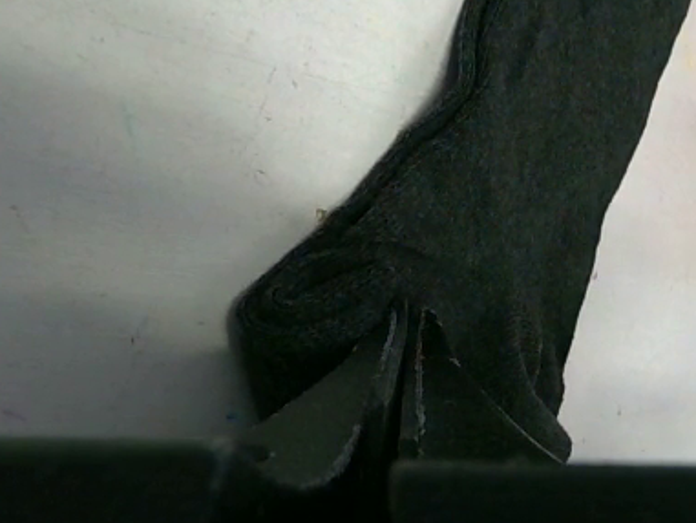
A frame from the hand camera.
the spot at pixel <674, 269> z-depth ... 27.7 cm
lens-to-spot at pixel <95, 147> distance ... 10.6 cm
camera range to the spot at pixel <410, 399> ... 9.5 cm
